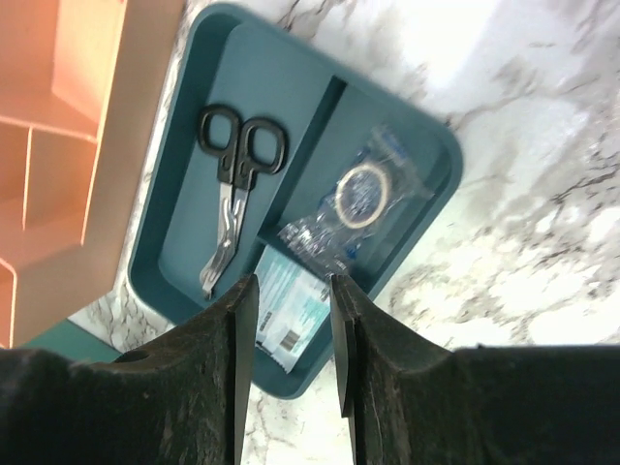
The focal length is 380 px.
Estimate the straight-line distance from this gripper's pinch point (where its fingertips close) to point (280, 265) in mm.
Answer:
107

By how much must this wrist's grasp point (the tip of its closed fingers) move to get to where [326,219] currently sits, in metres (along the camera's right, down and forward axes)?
(0.016, -0.027, 0.074)

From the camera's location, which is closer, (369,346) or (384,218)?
(369,346)

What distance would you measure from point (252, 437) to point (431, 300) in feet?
0.733

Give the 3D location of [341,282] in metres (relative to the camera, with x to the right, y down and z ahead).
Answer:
(0.010, 0.016, 0.131)

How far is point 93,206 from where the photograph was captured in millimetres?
254

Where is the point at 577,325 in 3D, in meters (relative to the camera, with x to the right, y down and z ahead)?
(0.145, 0.049, 0.205)

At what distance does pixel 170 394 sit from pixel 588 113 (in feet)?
0.662

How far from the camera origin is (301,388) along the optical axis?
0.268m

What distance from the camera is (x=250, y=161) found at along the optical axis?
0.235 meters

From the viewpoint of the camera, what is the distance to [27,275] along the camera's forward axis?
9.33 inches

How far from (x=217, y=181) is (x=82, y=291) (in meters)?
0.150

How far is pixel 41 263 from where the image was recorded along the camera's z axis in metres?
0.242

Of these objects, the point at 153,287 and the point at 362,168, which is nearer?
the point at 362,168

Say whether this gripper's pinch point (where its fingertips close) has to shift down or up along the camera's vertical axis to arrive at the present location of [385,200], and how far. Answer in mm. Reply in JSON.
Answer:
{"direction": "up", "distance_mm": 37}

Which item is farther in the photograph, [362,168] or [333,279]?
[362,168]

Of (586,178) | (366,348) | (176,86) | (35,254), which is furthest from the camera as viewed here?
(35,254)

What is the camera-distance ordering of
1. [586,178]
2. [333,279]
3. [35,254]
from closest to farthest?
[333,279] < [586,178] < [35,254]

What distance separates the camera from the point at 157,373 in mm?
50

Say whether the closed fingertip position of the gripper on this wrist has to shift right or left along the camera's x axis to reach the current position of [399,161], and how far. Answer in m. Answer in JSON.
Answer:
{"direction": "right", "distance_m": 0.053}

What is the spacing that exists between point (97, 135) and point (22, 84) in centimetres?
5.2

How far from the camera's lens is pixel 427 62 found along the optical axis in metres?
0.186

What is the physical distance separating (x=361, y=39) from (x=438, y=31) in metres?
0.037

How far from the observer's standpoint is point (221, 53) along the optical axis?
220 millimetres

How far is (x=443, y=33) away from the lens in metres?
0.179

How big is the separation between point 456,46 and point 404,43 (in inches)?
0.98

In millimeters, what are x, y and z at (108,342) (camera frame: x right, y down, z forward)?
(-200, 107, 373)
